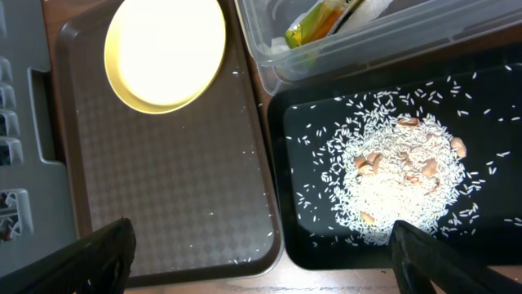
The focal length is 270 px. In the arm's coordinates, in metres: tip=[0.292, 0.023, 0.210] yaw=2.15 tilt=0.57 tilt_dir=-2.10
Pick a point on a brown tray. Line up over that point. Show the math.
Brown tray: pixel (169, 171)
Going straight down, the gripper lands at: (312, 190)
Error right in the picture ≈ -0.191 m
Error up in the picture ≈ 0.021 m
Picture right, in the arm's axes = (cos(yaw), sin(yaw)) = (cos(2.15), sin(2.15)) = (-0.547, 0.837)
Picture up, in the arm's axes = (-sin(yaw), cos(yaw)) = (-0.837, -0.547)
Move = error right · picture right + error up · picture up = -0.191 · (-0.547, 0.837) + 0.021 · (-0.837, -0.547) = (0.087, -0.171) m
Target = tip + move = (0.292, 0.023) + (0.087, -0.171) = (0.379, -0.148) m
Length of the move = √(0.087² + (-0.171)²) = 0.192 m
Lined up already (within 0.02 m)? 0.192 ≥ 0.02, so no
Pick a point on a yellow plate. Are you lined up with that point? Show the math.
Yellow plate: pixel (165, 40)
Going straight down, the gripper lands at: (312, 190)
Error right in the picture ≈ -0.197 m
Error up in the picture ≈ 0.201 m
Picture right, in the arm's axes = (cos(yaw), sin(yaw)) = (cos(2.15), sin(2.15)) = (-0.547, 0.837)
Picture up, in the arm's axes = (-sin(yaw), cos(yaw)) = (-0.837, -0.547)
Move = error right · picture right + error up · picture up = -0.197 · (-0.547, 0.837) + 0.201 · (-0.837, -0.547) = (-0.060, -0.275) m
Target = tip + move = (0.292, 0.023) + (-0.060, -0.275) = (0.232, -0.252) m
Length of the move = √((-0.060)² + (-0.275)²) = 0.281 m
Lined up (within 0.02 m)? 0.281 ≥ 0.02, so no
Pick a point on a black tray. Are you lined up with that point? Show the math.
Black tray: pixel (490, 135)
Going straight down, the gripper lands at: (312, 190)
Error right in the picture ≈ 0.173 m
Error up in the picture ≈ 0.059 m
Picture right, in the arm's axes = (cos(yaw), sin(yaw)) = (cos(2.15), sin(2.15)) = (-0.547, 0.837)
Picture up, in the arm's axes = (-sin(yaw), cos(yaw)) = (-0.837, -0.547)
Move = error right · picture right + error up · picture up = 0.173 · (-0.547, 0.837) + 0.059 · (-0.837, -0.547) = (-0.144, 0.113) m
Target = tip + move = (0.292, 0.023) + (-0.144, 0.113) = (0.148, 0.136) m
Length of the move = √((-0.144)² + 0.113²) = 0.183 m
Lined up (within 0.02 m)? 0.183 ≥ 0.02, so no
